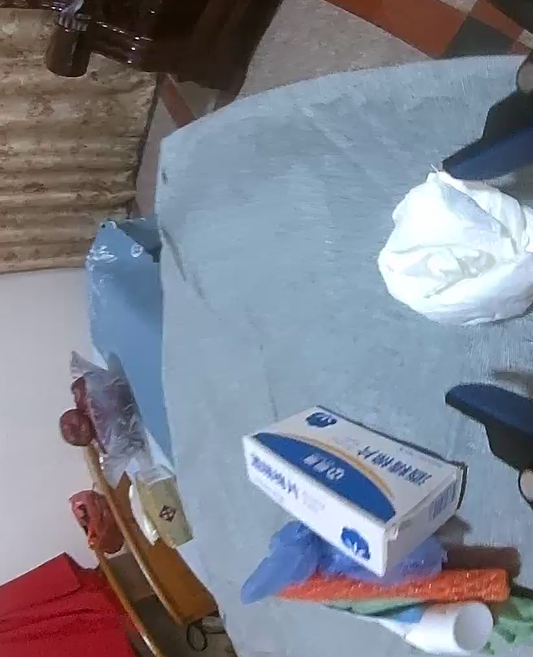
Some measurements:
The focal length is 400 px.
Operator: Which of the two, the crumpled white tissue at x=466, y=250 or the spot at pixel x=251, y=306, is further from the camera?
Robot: The spot at pixel x=251, y=306.
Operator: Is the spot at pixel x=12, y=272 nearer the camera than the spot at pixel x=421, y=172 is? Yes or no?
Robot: No.
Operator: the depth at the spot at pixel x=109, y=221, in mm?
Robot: Roughly 887 millimeters.
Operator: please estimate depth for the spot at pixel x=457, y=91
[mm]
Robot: Roughly 107 millimeters.
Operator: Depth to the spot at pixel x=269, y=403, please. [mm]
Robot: Roughly 291 millimeters.
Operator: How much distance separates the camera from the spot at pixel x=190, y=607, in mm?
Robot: Roughly 1056 millimeters.
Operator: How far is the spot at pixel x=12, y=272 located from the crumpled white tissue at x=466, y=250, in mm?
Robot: Roughly 2672 millimeters.
